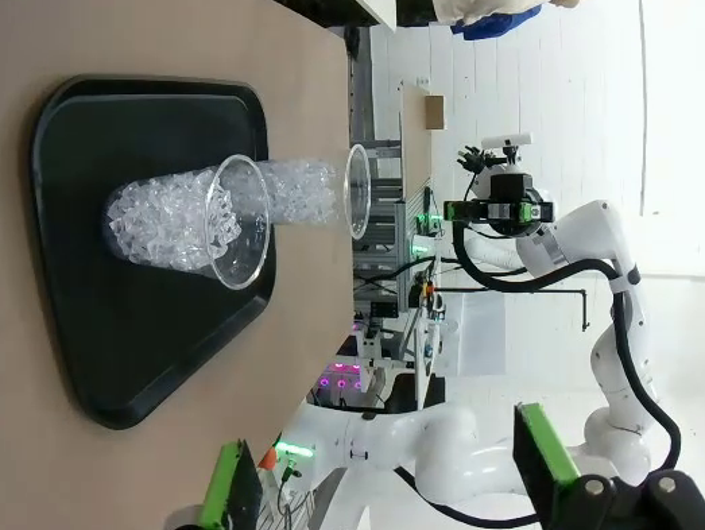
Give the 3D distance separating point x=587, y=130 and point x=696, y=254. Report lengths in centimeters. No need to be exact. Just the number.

127

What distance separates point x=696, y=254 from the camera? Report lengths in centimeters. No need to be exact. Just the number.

303

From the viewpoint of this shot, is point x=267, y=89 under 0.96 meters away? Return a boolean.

True

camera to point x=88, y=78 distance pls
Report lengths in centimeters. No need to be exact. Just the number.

28

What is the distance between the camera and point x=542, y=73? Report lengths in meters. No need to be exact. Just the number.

3.17

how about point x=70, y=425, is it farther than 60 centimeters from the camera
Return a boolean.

False

